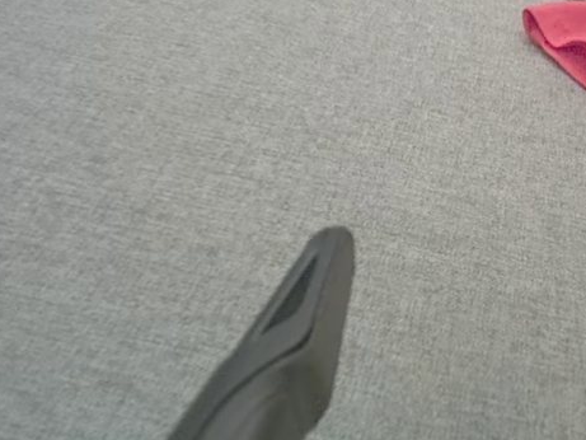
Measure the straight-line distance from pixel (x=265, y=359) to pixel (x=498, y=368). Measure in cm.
Somewhere around 8.2cm.
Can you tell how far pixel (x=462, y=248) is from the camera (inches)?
Looks like 6.5in.
